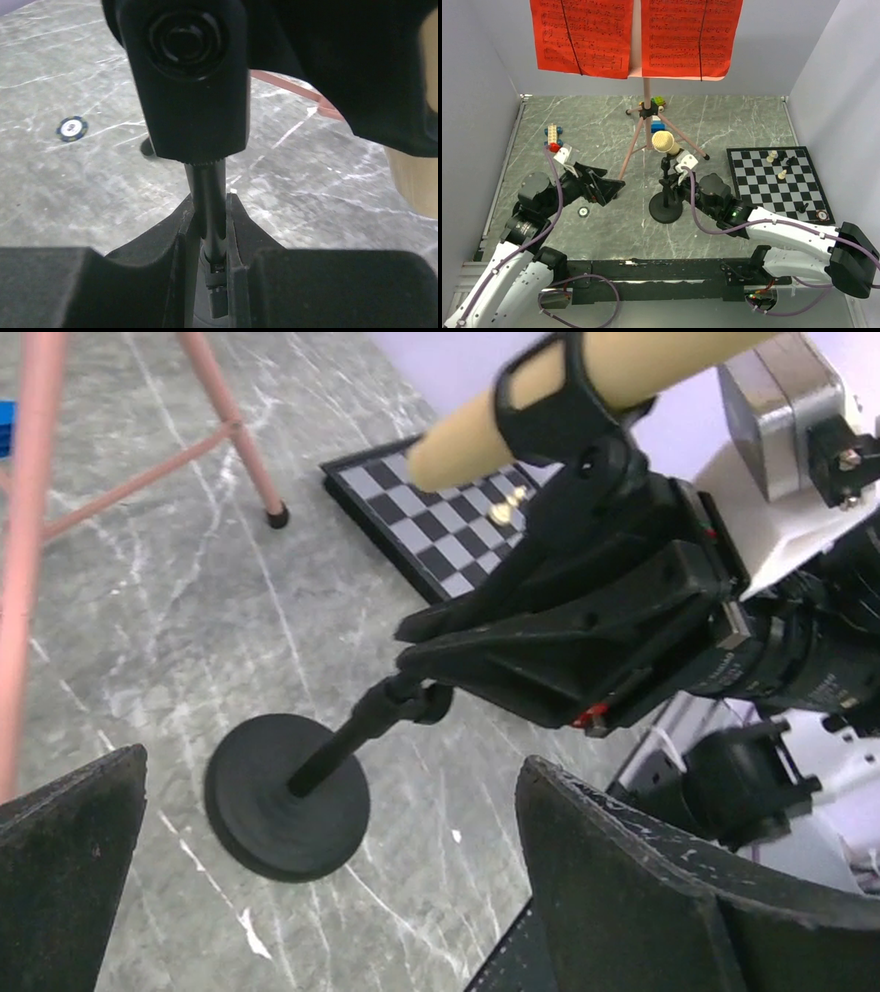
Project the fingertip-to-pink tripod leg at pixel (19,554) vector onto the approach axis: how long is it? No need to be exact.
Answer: about 12 centimeters
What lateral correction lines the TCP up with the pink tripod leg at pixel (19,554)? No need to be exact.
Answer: left 13 centimeters
